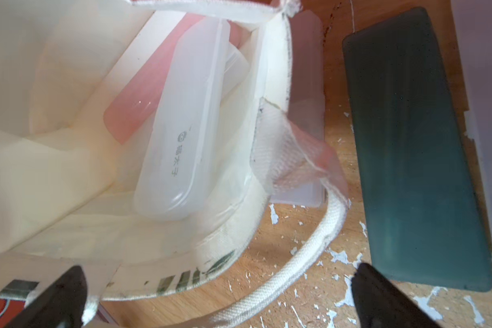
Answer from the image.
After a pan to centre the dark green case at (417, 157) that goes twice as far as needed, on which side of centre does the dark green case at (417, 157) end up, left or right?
left
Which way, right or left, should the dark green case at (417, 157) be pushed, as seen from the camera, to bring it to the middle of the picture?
left
